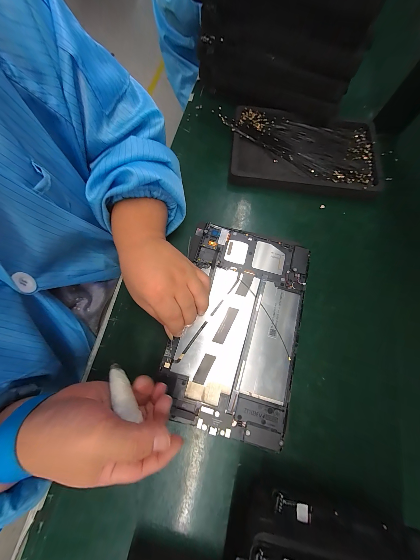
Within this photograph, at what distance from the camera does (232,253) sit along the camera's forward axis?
0.875 feet

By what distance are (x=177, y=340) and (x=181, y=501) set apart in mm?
169

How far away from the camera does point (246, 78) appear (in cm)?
32.7

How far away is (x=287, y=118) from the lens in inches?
13.51

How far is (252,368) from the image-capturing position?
0.227 m

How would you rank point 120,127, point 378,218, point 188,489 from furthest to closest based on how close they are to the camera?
point 378,218 → point 188,489 → point 120,127

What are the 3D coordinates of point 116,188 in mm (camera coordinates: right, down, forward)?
(-89, -87, 184)

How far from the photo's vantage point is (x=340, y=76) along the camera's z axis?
28.6 centimetres

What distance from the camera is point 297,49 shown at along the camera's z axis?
0.920ft

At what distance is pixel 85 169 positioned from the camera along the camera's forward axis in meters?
0.204

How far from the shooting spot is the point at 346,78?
28.5cm

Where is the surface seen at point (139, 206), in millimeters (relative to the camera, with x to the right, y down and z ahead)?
(-76, -79, 210)

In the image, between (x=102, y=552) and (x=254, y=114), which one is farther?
(x=254, y=114)

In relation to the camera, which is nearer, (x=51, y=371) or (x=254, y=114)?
(x=51, y=371)

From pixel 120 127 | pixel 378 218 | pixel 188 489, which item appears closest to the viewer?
pixel 120 127

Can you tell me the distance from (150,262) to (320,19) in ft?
1.223

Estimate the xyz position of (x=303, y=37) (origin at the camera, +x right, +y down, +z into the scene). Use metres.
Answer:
(0.128, -0.333, 0.268)

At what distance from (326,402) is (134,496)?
24.3cm

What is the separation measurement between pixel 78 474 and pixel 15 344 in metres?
0.119

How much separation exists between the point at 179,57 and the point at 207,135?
58.5 cm

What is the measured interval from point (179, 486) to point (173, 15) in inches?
35.13

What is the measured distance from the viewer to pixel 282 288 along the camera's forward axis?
253mm

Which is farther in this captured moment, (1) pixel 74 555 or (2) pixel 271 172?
(2) pixel 271 172
